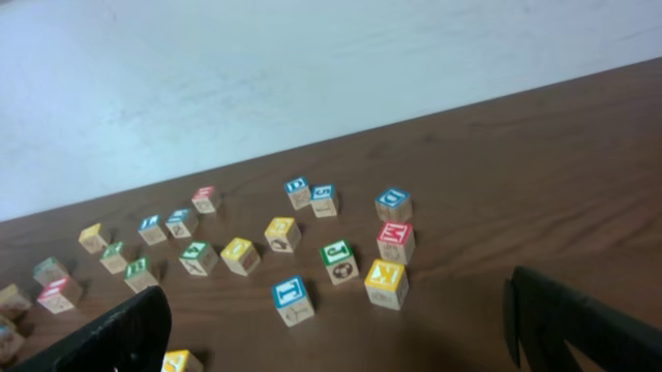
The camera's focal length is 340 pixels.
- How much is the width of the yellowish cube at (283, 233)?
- 4.3 centimeters.
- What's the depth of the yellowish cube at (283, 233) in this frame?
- 39.8 centimeters.
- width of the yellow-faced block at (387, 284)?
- 4.0 centimeters.
